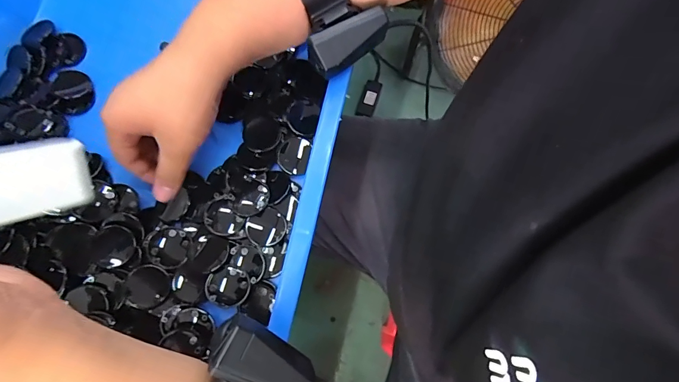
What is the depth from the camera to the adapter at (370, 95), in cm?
120.9
